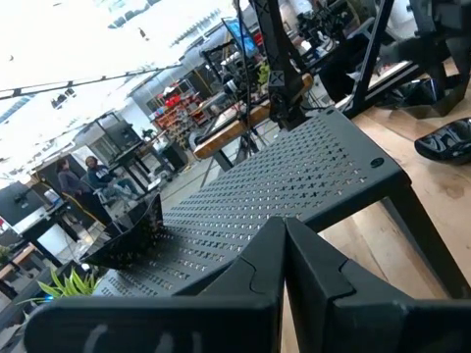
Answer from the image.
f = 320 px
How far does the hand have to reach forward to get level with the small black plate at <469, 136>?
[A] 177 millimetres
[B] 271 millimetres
[B] 271 millimetres
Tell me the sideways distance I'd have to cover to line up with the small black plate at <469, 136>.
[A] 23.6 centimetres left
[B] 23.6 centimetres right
[B] 23.6 centimetres right
